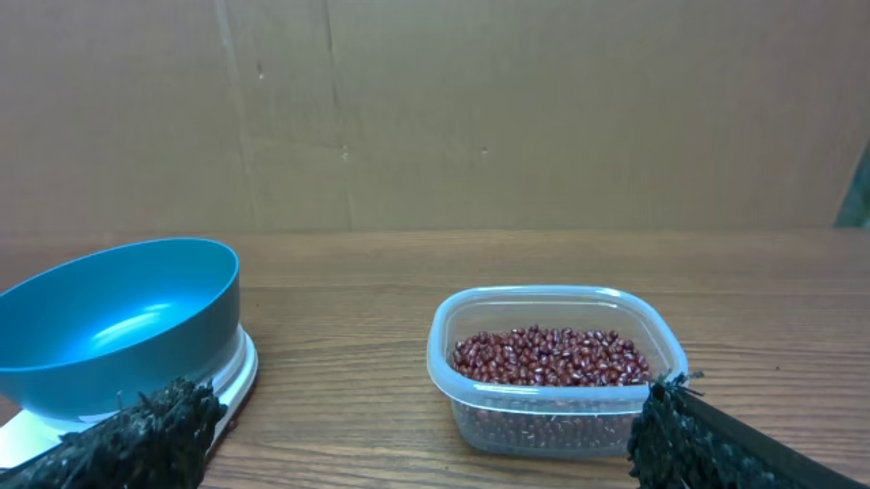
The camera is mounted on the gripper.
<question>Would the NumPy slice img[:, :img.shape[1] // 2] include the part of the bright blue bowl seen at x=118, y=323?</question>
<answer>yes</answer>
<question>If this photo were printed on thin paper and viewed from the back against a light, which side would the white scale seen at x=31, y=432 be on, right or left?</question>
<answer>right</answer>
